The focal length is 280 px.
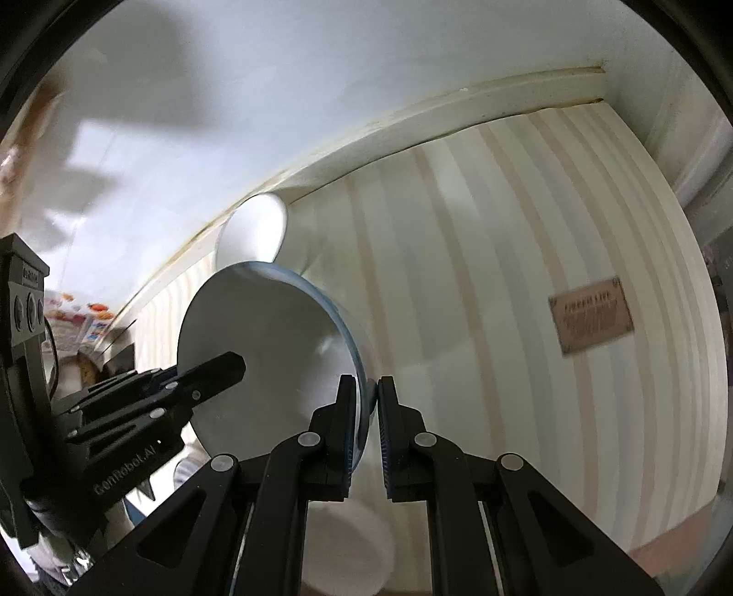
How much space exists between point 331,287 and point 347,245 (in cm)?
4.8

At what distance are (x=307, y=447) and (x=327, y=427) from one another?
0.014 meters

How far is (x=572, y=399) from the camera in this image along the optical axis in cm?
18.6

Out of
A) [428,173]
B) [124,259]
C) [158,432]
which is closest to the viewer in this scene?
[158,432]

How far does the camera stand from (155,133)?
0.196 meters

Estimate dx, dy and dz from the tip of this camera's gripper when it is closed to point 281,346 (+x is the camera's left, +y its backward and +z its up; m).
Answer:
(0.055, -0.044, 0.016)

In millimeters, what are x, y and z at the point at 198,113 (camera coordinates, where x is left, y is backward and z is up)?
(172, -199, 204)

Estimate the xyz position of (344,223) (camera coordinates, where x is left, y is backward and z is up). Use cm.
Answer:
(2.5, -30.9, 10.0)

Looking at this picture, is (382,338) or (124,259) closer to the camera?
(382,338)

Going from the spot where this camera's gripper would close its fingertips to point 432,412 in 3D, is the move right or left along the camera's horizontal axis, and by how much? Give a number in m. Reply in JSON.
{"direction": "right", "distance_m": 0.056}

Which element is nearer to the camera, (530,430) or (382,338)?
(530,430)

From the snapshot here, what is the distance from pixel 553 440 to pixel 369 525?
19.8cm

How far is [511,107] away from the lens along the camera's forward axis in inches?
9.51

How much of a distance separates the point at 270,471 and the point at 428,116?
341 mm

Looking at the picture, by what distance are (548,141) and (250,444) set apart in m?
0.383

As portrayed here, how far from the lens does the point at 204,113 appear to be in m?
0.202

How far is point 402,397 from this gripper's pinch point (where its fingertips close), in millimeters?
131

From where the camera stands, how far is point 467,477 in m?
0.058

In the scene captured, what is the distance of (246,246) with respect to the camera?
0.327 metres

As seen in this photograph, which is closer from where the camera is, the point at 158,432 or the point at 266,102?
the point at 158,432

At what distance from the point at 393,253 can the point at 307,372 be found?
0.155 m

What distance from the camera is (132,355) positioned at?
1.741ft

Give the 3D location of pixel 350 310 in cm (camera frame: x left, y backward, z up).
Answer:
(1.7, -28.6, 0.3)

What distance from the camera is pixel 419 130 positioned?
27.8cm

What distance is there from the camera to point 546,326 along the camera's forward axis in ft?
0.679

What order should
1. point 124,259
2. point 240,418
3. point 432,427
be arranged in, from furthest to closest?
point 124,259
point 432,427
point 240,418

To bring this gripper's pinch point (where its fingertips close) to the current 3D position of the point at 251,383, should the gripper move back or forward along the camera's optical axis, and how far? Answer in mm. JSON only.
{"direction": "forward", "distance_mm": 36}
